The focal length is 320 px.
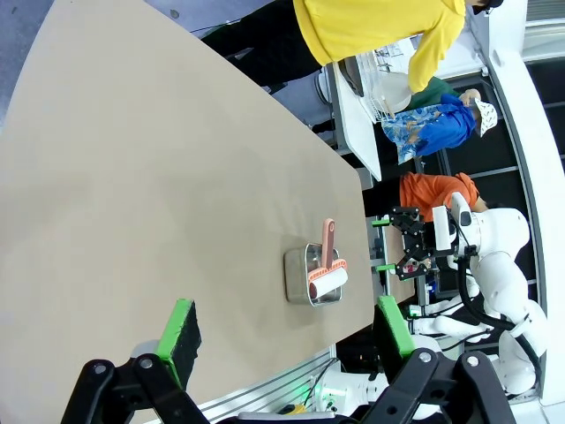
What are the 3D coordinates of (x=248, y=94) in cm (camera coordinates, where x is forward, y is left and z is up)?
(63.1, 6.9, 25.3)

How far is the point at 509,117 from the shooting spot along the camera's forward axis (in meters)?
3.295

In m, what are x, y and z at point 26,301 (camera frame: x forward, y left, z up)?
(0.223, 0.237, -0.079)

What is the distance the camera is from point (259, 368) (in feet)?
1.658

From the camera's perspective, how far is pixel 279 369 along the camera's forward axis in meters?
0.552

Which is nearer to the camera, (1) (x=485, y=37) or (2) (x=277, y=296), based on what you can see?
(2) (x=277, y=296)

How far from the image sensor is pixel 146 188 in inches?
14.85

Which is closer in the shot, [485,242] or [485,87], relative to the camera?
[485,242]

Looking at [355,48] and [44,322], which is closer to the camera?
[44,322]

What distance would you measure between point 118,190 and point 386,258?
194.9 centimetres

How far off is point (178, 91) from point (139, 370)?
0.452 meters

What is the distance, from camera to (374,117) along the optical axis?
1.918 metres

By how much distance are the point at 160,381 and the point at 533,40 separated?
5012mm

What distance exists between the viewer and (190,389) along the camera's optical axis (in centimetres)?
36.9

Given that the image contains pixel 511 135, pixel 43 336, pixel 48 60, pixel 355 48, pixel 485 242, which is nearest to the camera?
pixel 43 336

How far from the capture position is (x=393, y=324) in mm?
120

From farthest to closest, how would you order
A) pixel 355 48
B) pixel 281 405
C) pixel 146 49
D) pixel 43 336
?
pixel 355 48 → pixel 281 405 → pixel 146 49 → pixel 43 336

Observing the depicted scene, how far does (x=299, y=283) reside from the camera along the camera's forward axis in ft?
1.957

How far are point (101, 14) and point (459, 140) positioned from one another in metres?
2.165

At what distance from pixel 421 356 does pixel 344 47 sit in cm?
120.0

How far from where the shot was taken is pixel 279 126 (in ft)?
2.386

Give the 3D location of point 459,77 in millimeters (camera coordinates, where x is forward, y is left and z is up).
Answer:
(3781, -2530, 1988)

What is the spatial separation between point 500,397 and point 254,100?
664 mm
